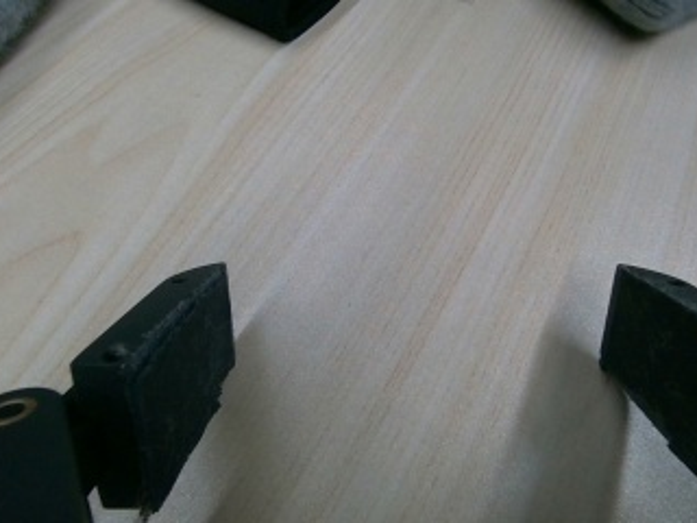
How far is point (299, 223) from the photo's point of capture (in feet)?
0.40

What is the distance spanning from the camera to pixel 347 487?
3.66 inches

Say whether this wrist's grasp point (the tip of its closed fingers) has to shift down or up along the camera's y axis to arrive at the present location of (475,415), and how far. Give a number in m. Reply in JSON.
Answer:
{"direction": "down", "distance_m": 0.025}

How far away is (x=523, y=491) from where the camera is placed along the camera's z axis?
91mm

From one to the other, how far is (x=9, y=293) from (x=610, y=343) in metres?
0.14

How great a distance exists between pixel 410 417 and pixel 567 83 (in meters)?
0.11

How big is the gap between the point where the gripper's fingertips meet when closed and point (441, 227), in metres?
0.02

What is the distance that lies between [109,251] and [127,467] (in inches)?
2.81

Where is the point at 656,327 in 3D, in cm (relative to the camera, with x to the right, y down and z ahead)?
(5.0, 1.1, 7.3)

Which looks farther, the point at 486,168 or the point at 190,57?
the point at 190,57

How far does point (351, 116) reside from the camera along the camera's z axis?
13.7cm

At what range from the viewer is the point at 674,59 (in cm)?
14.4

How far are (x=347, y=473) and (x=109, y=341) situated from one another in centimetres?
5.4

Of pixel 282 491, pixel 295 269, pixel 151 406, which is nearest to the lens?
pixel 151 406

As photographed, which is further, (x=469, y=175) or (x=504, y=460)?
(x=469, y=175)

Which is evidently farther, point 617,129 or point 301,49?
point 301,49

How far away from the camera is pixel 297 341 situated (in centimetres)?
10.7

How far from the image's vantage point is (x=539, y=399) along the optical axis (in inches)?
3.88

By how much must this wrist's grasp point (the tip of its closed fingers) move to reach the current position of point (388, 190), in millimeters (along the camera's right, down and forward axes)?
(-6, -26, 12)

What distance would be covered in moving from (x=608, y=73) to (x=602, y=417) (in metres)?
0.11

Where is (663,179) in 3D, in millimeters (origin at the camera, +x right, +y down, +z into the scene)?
(86, -22, 123)

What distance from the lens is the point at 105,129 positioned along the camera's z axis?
139 mm

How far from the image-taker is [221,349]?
0.281 ft

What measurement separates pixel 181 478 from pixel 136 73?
0.12 metres

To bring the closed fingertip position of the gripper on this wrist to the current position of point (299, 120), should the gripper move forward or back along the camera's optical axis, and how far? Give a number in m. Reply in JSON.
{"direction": "forward", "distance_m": 0.025}

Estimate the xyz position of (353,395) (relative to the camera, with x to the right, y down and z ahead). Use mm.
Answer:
(1, 29, 101)

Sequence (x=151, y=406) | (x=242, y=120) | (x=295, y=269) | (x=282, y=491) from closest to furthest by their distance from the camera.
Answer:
(x=151, y=406)
(x=282, y=491)
(x=295, y=269)
(x=242, y=120)
